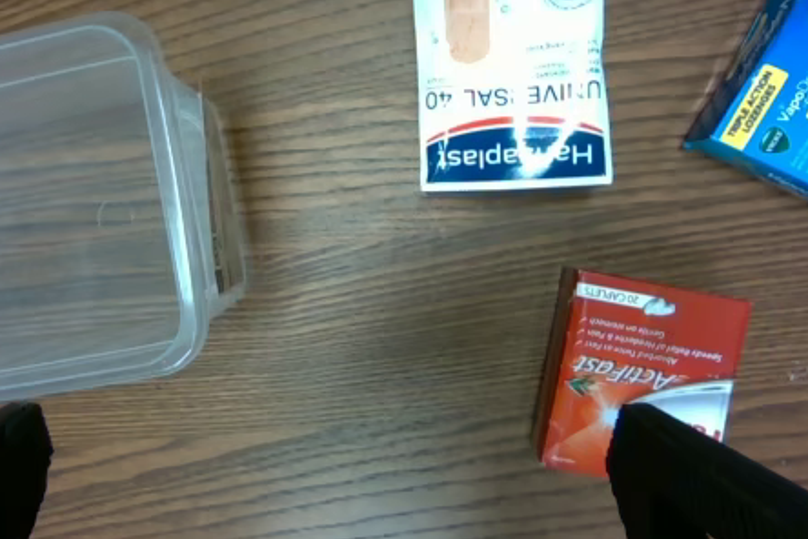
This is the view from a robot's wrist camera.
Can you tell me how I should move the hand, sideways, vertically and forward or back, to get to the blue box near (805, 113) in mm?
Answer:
Right 195 millimetres, up 12 millimetres, forward 163 millimetres.
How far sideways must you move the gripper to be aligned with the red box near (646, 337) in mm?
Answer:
Right 136 millimetres.
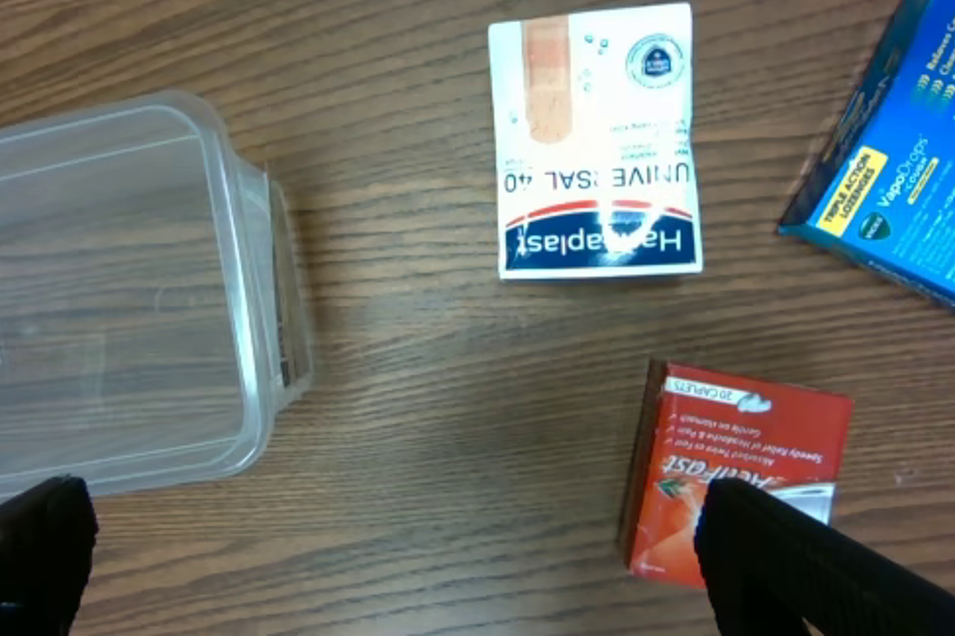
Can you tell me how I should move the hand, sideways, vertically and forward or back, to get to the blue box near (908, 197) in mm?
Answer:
Right 198 millimetres, up 0 millimetres, forward 161 millimetres.
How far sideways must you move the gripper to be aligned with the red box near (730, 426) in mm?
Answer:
Right 135 millimetres.
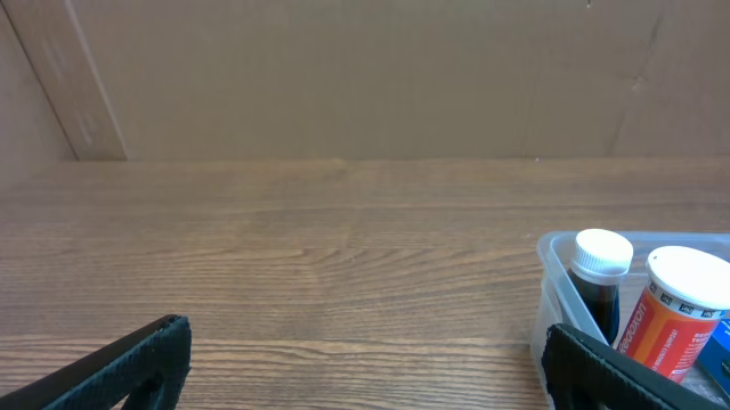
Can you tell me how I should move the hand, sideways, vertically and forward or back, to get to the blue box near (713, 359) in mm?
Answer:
Right 239 millimetres, down 134 millimetres, forward 111 millimetres.
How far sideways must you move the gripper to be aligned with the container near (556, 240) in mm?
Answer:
Right 126 millimetres.
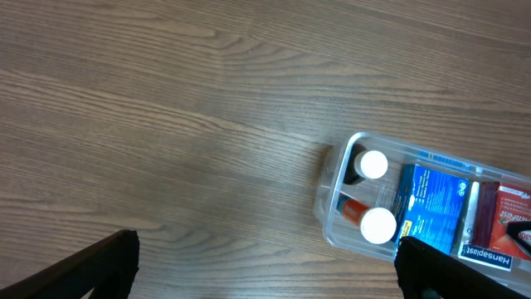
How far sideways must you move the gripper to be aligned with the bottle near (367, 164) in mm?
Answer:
Right 105 millimetres.
